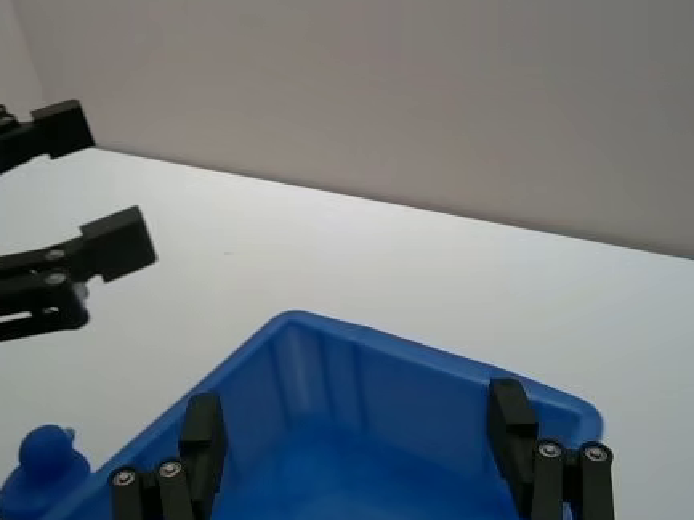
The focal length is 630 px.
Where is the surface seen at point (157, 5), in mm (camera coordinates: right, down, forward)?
(-193, -260, 632)

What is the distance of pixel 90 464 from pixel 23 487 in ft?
0.152

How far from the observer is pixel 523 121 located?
19.53 inches

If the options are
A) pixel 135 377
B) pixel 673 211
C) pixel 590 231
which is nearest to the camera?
pixel 135 377

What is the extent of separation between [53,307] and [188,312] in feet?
1.032

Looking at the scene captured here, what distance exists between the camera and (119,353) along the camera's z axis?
1.491 feet

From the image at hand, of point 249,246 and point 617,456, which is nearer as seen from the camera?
point 617,456

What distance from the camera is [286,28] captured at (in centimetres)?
56.5

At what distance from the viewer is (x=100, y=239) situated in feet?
0.608

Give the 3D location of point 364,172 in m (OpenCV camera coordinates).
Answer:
(0.017, -0.085, 0.608)

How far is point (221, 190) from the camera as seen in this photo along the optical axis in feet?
2.168

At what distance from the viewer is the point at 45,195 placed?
695 millimetres

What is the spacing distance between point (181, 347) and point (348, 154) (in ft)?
0.837

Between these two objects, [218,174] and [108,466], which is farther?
[218,174]

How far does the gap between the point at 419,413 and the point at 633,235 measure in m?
0.272

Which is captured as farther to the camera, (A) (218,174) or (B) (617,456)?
(A) (218,174)

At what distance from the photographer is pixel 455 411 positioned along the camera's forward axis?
1.018 ft

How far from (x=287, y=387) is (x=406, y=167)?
0.930 feet

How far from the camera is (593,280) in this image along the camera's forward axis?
46.3 cm

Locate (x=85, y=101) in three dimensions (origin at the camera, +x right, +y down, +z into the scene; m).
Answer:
(-0.329, -0.199, 0.781)

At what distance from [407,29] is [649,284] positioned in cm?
26.9

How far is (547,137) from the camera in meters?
0.492

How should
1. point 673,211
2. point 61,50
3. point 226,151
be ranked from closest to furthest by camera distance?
point 673,211, point 226,151, point 61,50
